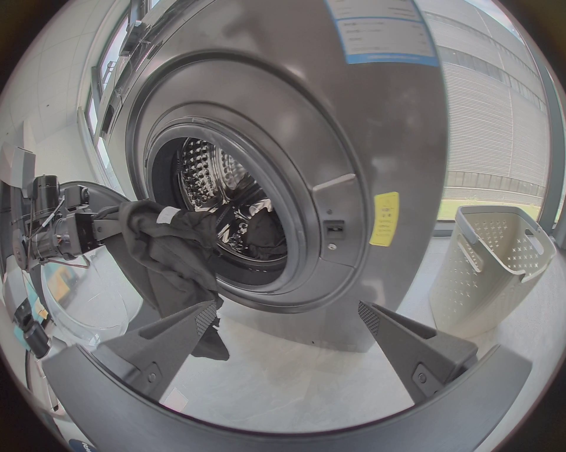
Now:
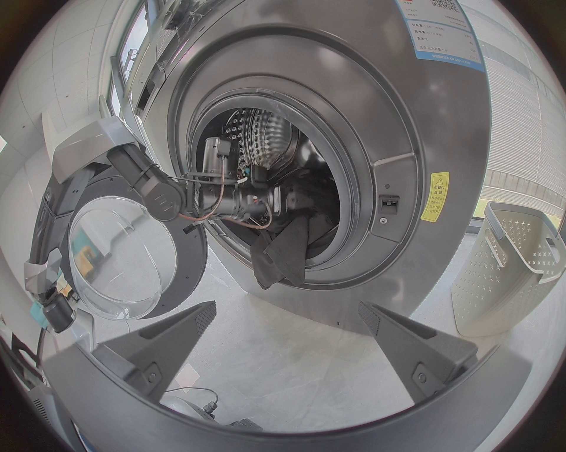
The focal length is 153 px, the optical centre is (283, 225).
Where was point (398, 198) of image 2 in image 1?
[343, 223]
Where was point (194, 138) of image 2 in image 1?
[148, 165]
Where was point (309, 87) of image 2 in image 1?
[240, 113]
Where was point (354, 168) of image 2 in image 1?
[293, 195]
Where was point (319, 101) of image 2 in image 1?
[250, 128]
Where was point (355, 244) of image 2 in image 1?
[308, 269]
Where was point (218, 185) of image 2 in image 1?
moved
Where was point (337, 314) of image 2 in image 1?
[310, 333]
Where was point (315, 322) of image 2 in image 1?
[292, 342]
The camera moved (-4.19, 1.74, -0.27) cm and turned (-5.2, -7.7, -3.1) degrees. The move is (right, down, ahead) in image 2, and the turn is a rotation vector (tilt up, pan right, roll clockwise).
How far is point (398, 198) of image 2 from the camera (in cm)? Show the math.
In image 1: (343, 223)
Lens distortion: too large to triangulate
Estimated depth ≈ 13.4 cm
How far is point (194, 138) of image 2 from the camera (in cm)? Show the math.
In image 1: (148, 165)
Lens distortion: too large to triangulate
Estimated depth ≈ 21.2 cm
